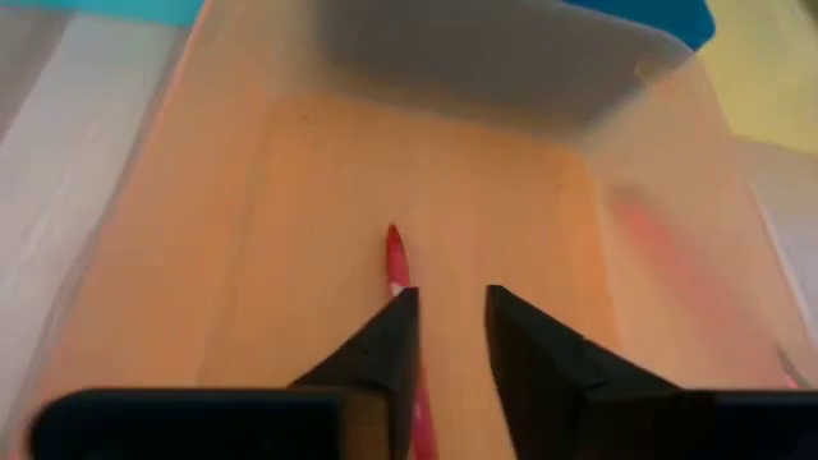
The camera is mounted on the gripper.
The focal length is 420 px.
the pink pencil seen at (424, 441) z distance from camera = 139 millimeters.
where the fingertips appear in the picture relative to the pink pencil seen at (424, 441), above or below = Above.
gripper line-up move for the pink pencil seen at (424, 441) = Left: 6 millimeters, then down: 59 millimeters.
